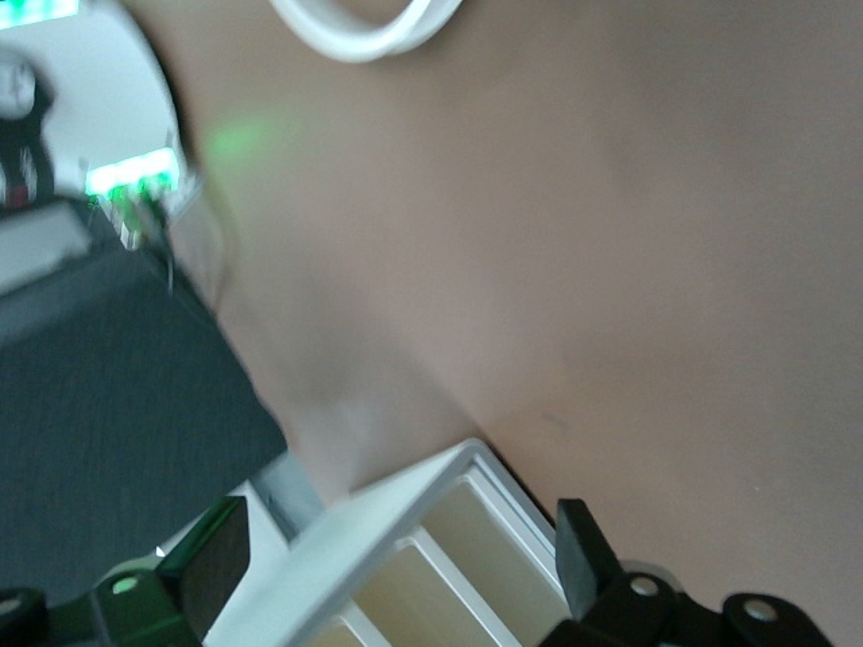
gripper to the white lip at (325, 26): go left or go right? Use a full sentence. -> Relative to the end effector, the white lip at (325, 26) falls on the left.
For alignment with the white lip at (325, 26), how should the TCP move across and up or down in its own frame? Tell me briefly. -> It's 50 millimetres to the left and 216 millimetres up.
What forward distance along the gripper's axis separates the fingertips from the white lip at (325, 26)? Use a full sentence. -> In the gripper's forward direction, the gap from the tips to the white lip at (325, 26) measures 137 millimetres.
